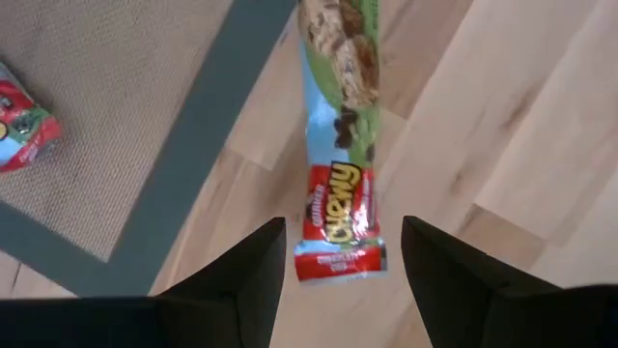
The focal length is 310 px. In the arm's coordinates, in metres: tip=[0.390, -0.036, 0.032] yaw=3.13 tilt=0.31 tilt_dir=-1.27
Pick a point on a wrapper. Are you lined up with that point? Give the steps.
Wrapper: at (340, 251)
Going straight down, the gripper lands at: (344, 218)
Error right in the picture ≈ -0.001 m
Error up in the picture ≈ -0.014 m
Picture right, in the arm's axes = (cos(yaw), sin(yaw)) = (cos(3.13), sin(3.13)) = (-1.000, 0.012)
Picture up, in the arm's axes = (-sin(yaw), cos(yaw)) = (-0.012, -1.000)
Move = error right * picture right + error up * picture up = -0.001 * (-1.000, 0.012) + (-0.014) * (-0.012, -1.000) = (0.001, 0.014) m
New position = tip + move = (0.390, -0.036) + (0.001, 0.014) = (0.391, -0.022) m
Length of the move = sqrt(0.001^2 + 0.014^2) = 0.014 m
Lined up (within 0.02 m)? 0.014 < 0.02, so yes
